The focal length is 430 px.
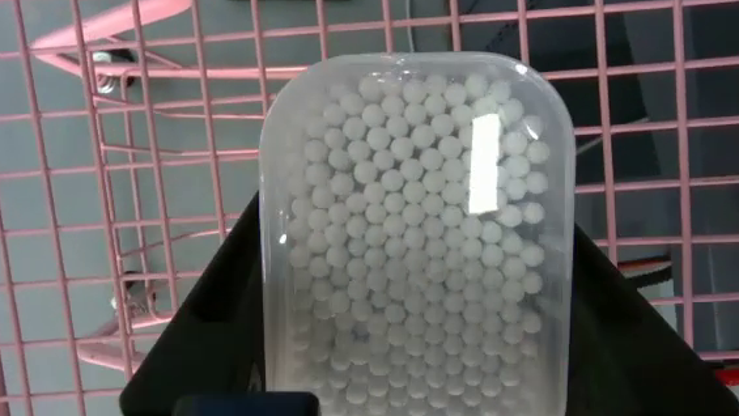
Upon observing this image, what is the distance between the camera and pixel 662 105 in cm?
26.4

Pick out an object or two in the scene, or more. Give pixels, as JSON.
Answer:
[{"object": "clear plastic tub", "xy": [412, 164]}]

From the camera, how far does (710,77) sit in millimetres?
247

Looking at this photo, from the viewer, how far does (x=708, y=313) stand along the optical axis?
25.4 centimetres

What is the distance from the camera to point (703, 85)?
0.811 ft

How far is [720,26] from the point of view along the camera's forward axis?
24.8 cm

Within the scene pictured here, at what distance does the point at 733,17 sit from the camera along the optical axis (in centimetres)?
24.8

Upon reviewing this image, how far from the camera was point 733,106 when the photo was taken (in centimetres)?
24.7
